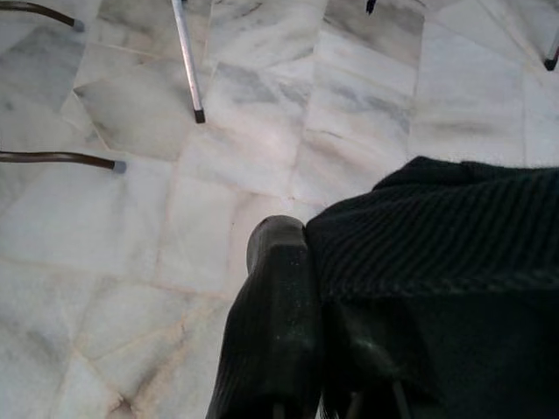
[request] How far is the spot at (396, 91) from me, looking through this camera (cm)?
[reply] 97.3 centimetres
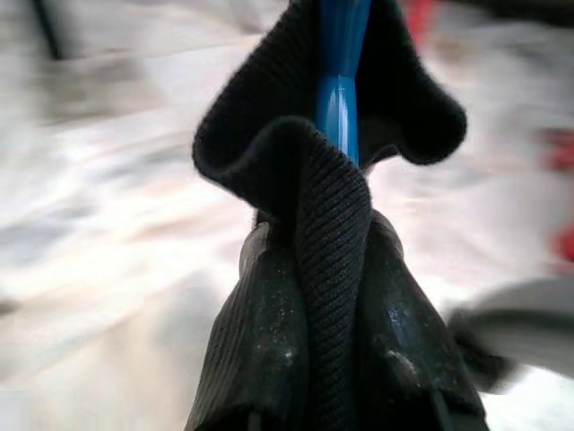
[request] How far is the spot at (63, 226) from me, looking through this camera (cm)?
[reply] 84.9 centimetres
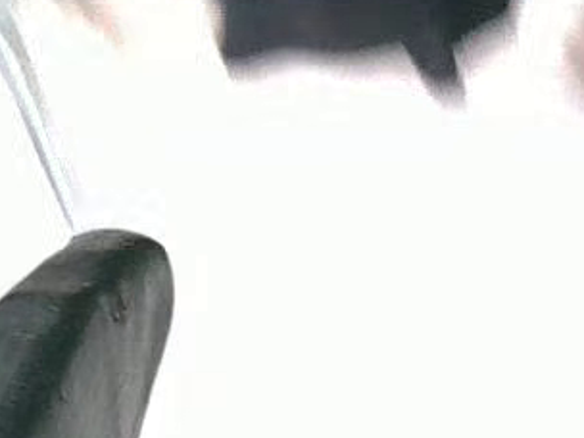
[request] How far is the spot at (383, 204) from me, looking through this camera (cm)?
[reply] 77.7 centimetres
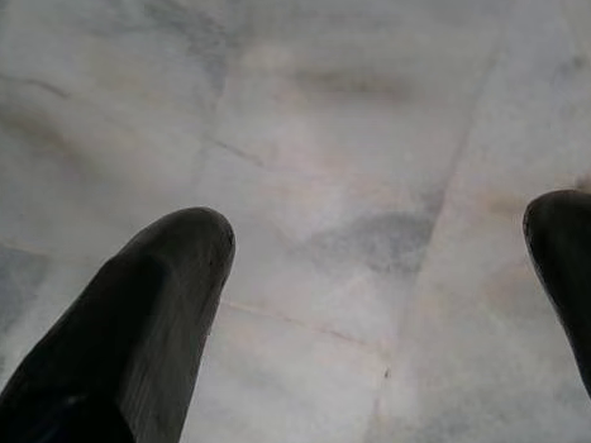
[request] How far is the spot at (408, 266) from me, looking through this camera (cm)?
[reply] 68.0 centimetres
